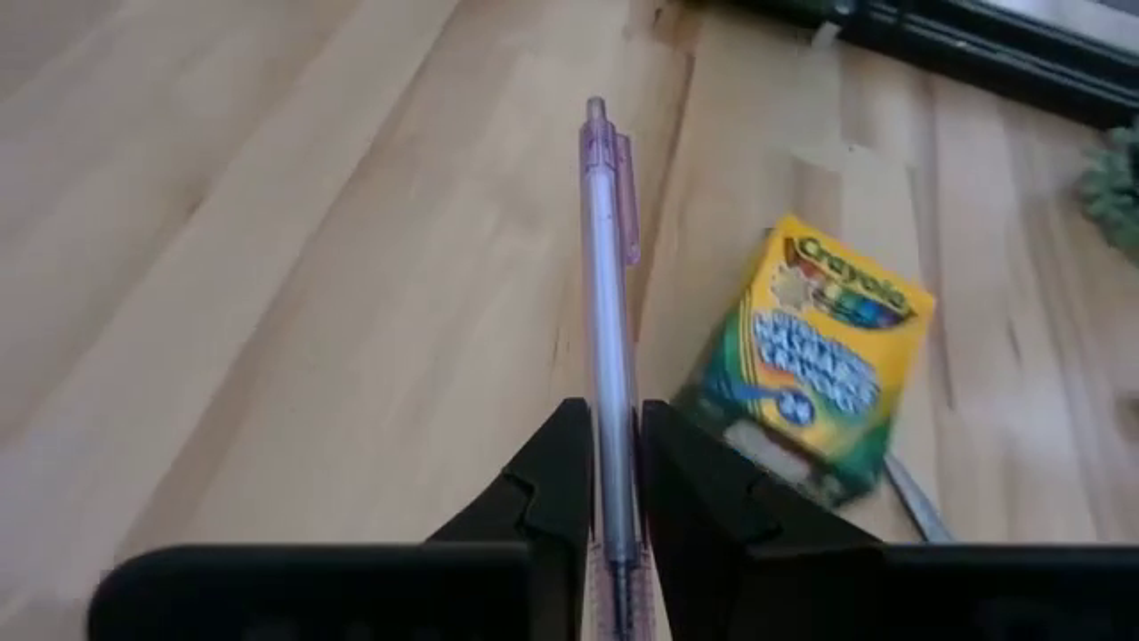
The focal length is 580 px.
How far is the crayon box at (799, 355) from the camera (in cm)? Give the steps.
Physical span: about 7.3 cm
Opposite edges: (724, 313), (898, 411)
Span in pixels = sqrt((898 - 724)^2 + (411 - 313)^2) = 200 px
Depth = focal length * physical span / span in pixels = 580 * 7.3 / 200 = 21.2 cm
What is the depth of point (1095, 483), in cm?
24.7
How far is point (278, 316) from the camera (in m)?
0.213
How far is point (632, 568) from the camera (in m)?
0.094
